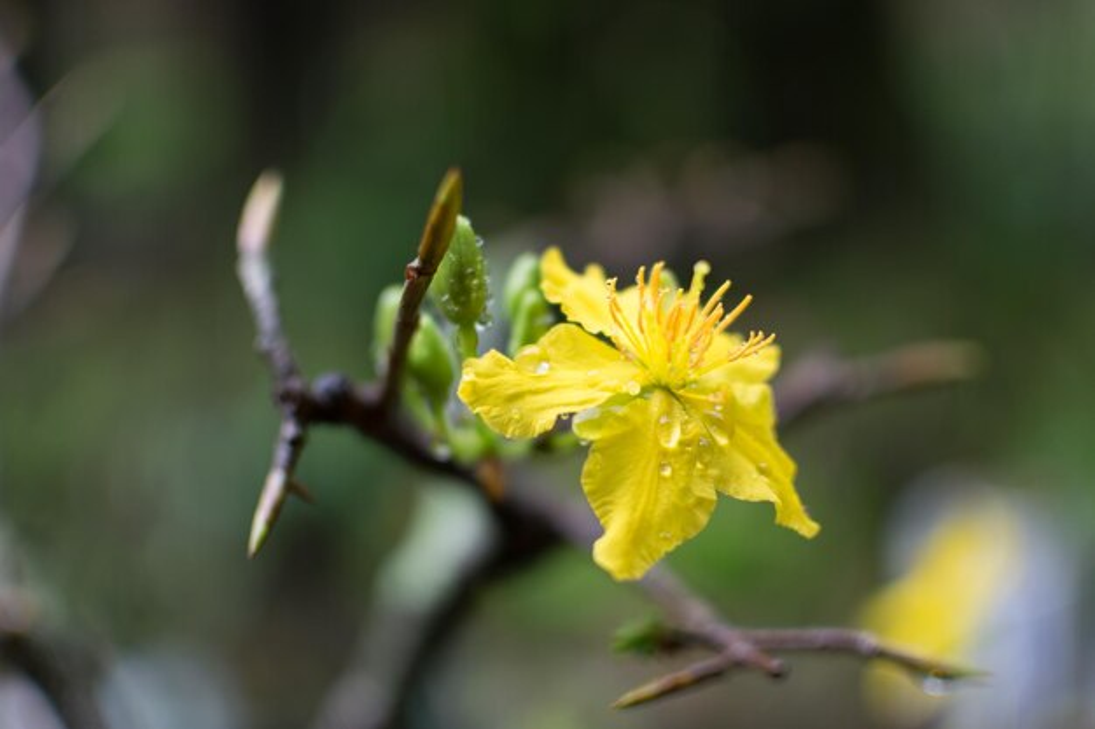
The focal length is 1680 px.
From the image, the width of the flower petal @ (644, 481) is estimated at 1.3 centimetres.
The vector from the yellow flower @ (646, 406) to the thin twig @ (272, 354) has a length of 4.0 centimetres.
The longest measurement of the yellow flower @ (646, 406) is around 3.7 centimetres.
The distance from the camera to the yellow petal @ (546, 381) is 16.8 centimetres.
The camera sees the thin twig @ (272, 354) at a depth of 17.8 centimetres.
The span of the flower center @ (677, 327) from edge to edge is 1.7 centimetres.
